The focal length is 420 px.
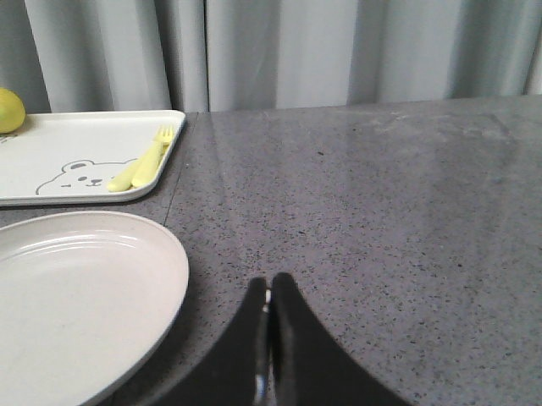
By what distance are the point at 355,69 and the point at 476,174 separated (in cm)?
29.5

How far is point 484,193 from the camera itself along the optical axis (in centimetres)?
41.9

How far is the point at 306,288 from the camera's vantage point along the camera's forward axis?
30.4 cm

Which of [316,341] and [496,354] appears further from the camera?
[496,354]

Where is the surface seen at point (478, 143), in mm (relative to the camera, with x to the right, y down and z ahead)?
(267, -63, 534)

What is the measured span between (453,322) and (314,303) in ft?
0.295

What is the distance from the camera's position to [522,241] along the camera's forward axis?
0.347 m

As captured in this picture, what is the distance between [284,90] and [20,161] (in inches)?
15.60

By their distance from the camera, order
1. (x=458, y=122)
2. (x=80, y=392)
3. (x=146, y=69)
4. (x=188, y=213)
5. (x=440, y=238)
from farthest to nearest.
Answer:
(x=146, y=69), (x=458, y=122), (x=188, y=213), (x=440, y=238), (x=80, y=392)

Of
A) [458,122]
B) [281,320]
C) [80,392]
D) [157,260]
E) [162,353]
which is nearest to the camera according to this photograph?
[281,320]

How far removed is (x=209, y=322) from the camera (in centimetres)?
27.9

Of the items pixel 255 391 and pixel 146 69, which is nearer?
pixel 255 391

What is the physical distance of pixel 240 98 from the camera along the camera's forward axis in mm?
693

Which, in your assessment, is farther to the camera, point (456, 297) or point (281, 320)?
point (456, 297)

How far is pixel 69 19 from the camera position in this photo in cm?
63.2

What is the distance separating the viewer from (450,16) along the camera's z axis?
642mm

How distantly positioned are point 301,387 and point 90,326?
25.1 centimetres

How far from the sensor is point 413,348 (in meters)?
0.255

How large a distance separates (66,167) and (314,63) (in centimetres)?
39.9

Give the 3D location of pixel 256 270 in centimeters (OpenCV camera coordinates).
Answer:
(-1.0, 6.0, 32.4)

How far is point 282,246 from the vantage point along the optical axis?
350mm

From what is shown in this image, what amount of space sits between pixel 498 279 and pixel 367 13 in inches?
18.51

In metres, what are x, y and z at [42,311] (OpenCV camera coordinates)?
(-0.156, 0.082, 0.290)
